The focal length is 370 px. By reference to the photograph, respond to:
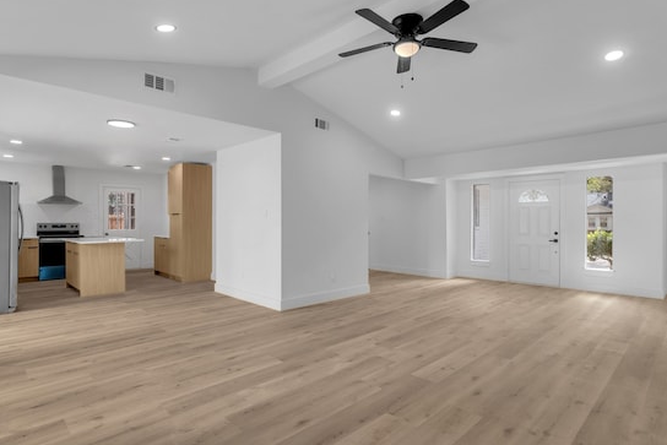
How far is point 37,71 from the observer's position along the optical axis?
11.4 ft

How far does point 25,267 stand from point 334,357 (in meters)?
7.69

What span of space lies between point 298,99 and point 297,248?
227 cm

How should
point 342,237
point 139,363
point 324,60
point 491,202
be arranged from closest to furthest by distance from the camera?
1. point 139,363
2. point 324,60
3. point 342,237
4. point 491,202

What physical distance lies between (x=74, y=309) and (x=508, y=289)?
7.23 meters

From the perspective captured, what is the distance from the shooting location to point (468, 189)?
28.0 ft

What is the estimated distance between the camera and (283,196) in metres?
5.39

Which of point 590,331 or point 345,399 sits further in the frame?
point 590,331

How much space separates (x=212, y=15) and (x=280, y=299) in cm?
363

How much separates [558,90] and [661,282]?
4020mm

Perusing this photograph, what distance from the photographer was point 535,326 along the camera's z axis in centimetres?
456

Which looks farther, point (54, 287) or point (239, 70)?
point (54, 287)

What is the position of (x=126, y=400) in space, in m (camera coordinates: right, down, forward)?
(-1.48, 1.27, 2.67)

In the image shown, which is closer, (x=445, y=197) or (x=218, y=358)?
(x=218, y=358)

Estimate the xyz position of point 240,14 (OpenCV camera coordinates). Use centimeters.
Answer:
(-83, -186, 327)

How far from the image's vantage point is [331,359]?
11.3 feet

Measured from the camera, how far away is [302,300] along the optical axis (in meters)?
5.59

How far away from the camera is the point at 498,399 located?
272 cm

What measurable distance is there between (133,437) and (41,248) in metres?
7.59

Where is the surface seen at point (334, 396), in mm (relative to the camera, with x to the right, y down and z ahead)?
(4, 1280, 2745)

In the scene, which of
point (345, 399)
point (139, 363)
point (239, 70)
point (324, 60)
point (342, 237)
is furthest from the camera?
point (342, 237)

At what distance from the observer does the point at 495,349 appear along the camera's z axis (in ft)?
12.2

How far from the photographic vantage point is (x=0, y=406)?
2571mm
